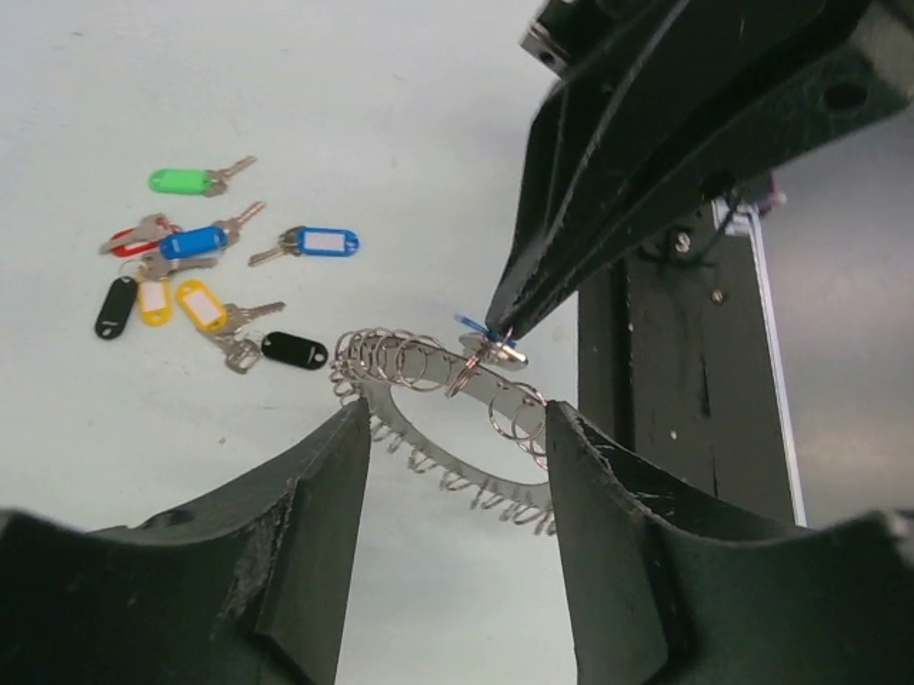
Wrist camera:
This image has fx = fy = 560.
If the blue-tagged key seen at (207,239) were pushed a little toward the right edge of the frame, would it get farther from the centre?
=> no
In a top-to-bottom list of what's in the photo, would the yellow-tagged key seen at (197,300) be placed after the green-tagged key seen at (179,181)?
=> yes
